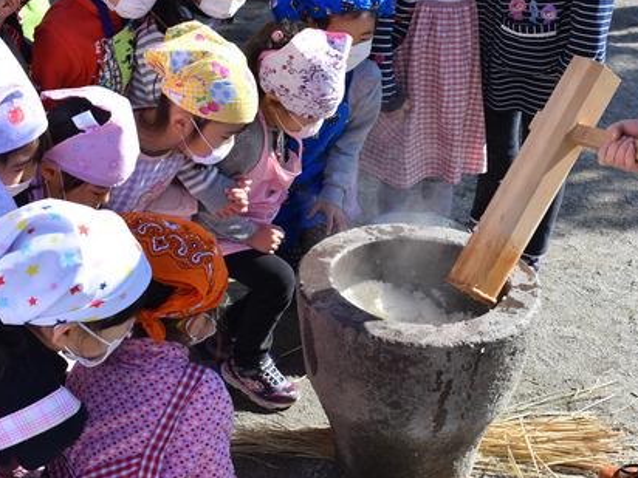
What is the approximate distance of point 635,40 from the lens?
728 cm

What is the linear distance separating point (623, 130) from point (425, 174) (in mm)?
1578

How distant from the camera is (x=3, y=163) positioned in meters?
2.23

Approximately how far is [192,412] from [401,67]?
1970 mm

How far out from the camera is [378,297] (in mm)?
2956

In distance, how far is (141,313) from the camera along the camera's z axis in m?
2.24

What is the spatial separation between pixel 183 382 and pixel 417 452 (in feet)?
2.57

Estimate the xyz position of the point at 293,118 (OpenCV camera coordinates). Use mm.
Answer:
(-83, -396, 2977)

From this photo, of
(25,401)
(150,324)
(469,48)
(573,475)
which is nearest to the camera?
(25,401)

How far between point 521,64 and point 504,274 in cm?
135

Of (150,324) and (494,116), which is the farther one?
(494,116)

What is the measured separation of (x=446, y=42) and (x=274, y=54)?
100 centimetres

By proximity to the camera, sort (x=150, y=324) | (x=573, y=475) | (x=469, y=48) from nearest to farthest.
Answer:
(x=150, y=324), (x=573, y=475), (x=469, y=48)

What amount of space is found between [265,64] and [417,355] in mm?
1100

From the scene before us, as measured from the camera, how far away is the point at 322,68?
9.16 ft

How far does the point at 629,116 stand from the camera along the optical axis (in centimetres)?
574

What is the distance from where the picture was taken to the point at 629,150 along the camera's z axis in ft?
7.39

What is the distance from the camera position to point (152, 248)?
2.27 meters

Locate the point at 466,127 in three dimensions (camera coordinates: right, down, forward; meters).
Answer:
(0.62, -0.47, 3.79)

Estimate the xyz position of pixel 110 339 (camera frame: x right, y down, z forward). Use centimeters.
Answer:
(-46, 22, 205)

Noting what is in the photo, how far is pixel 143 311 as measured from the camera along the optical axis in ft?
7.33

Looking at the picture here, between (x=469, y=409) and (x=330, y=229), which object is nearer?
(x=469, y=409)

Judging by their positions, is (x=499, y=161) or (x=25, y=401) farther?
(x=499, y=161)
